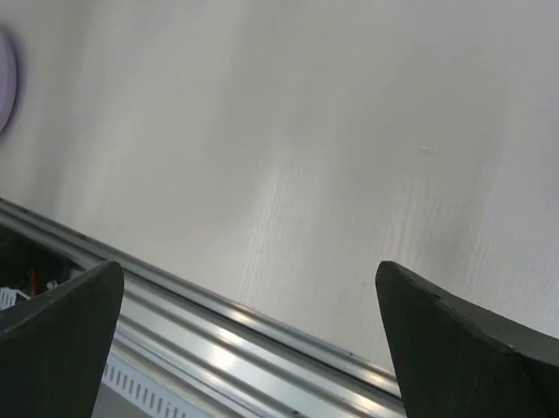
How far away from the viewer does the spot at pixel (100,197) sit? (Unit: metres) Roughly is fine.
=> 0.50 m
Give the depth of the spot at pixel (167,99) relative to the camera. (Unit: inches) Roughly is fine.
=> 18 in
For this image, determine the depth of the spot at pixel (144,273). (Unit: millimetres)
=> 469 mm
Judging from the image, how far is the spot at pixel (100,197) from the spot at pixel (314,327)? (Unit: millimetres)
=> 302 mm
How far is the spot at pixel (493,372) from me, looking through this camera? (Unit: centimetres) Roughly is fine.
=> 8 cm
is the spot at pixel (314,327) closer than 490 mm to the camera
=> yep
